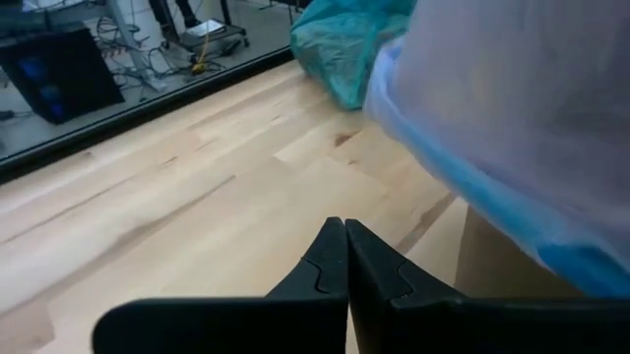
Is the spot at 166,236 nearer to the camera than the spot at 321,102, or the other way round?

The spot at 166,236

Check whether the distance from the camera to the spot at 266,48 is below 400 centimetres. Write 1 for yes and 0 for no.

1

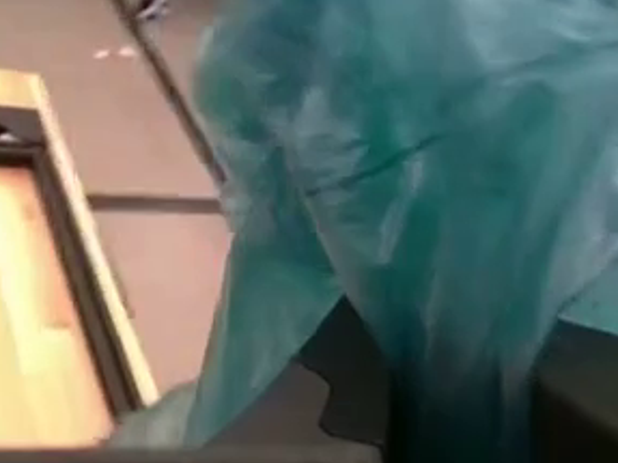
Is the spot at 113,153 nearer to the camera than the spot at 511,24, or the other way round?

The spot at 511,24

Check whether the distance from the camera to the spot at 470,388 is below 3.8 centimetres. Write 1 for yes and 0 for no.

0

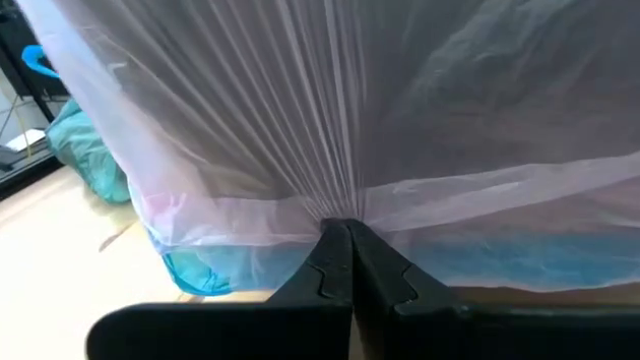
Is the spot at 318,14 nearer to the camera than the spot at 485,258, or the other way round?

The spot at 318,14

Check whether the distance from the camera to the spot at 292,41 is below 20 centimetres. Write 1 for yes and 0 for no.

1

